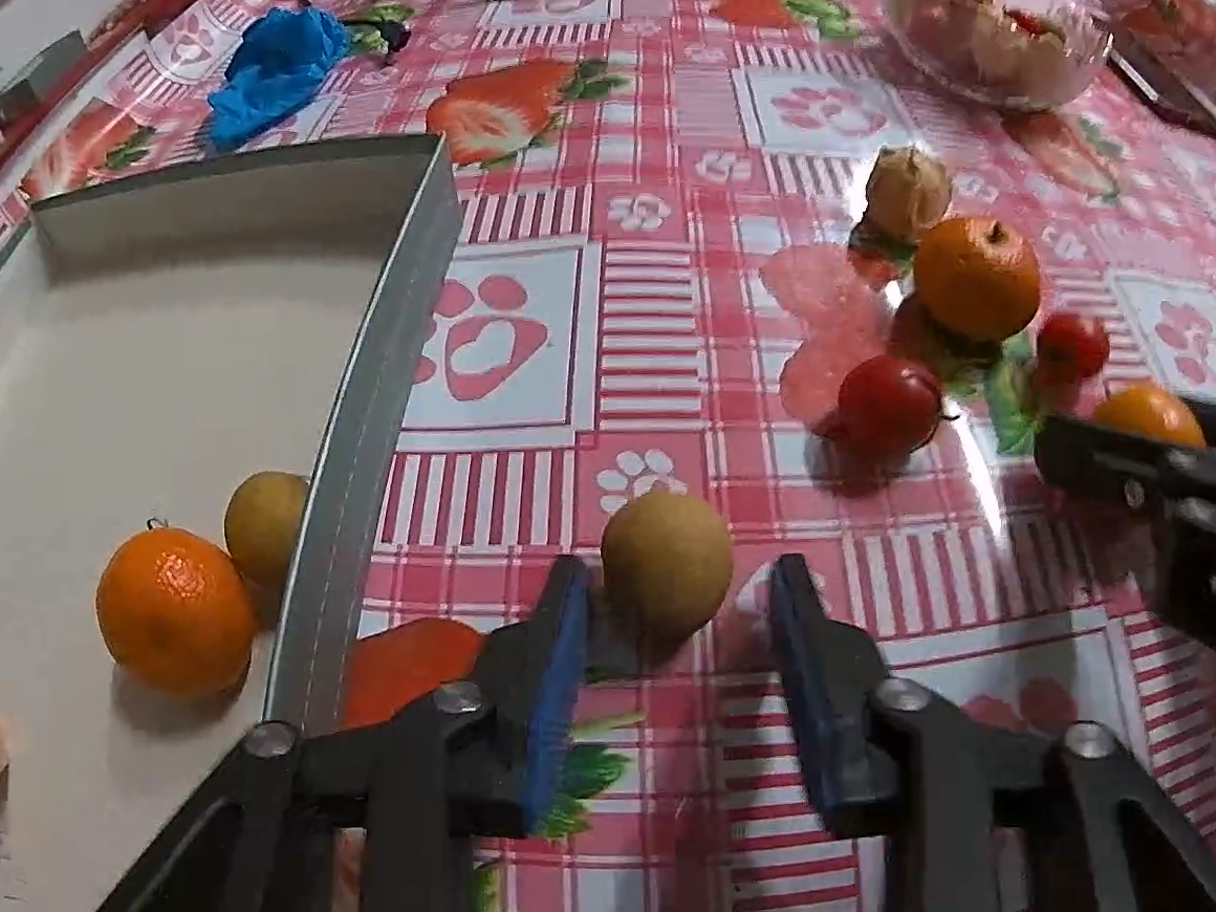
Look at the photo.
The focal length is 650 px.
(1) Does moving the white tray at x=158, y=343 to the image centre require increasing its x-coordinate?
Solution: yes
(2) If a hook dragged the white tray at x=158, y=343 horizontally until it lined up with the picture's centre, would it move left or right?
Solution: right
